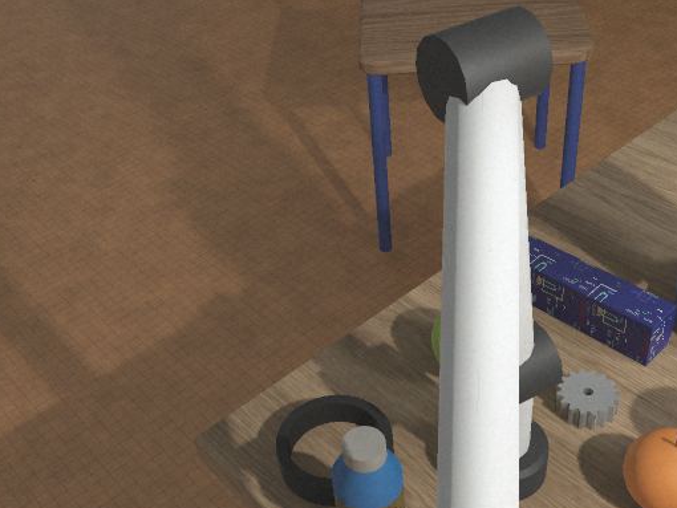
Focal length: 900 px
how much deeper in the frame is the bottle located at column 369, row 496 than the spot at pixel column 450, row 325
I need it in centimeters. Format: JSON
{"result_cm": 13.8}
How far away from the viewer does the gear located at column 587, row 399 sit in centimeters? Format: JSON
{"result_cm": 73.3}
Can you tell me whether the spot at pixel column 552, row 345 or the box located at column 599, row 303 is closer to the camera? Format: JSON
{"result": "spot at pixel column 552, row 345"}
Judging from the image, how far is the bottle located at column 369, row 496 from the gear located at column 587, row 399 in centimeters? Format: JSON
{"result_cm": 22.4}
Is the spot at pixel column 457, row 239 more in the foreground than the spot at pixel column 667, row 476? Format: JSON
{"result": true}
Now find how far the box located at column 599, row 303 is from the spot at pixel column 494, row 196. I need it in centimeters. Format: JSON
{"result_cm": 34.1}
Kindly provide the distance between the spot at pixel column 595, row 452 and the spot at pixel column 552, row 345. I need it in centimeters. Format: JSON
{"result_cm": 14.3}
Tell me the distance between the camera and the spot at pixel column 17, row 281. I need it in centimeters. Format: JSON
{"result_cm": 201.6}
